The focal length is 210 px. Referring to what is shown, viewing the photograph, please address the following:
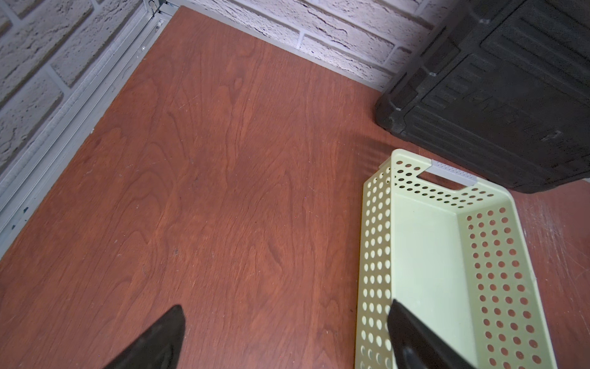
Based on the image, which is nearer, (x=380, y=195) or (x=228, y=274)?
(x=228, y=274)

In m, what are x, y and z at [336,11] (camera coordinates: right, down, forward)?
(0.076, -0.302, 0.400)

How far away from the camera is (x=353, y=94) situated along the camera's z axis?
1.434 ft

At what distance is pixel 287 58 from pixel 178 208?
13.12 inches

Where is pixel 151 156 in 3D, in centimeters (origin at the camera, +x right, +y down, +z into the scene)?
(-19.9, -3.6, 28.6)

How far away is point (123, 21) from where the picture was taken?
0.376 meters

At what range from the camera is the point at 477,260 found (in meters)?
0.347

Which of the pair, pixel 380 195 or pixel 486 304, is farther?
pixel 486 304

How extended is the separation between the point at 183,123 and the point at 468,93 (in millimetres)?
419

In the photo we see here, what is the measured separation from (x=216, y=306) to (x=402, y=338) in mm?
225

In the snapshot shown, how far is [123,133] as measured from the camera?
0.943ft

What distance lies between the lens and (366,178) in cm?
36.8

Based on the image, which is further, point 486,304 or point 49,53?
point 486,304

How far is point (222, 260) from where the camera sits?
263 millimetres

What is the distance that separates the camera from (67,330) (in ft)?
0.666

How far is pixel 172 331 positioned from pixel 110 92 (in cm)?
39.9

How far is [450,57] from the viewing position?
0.280 meters
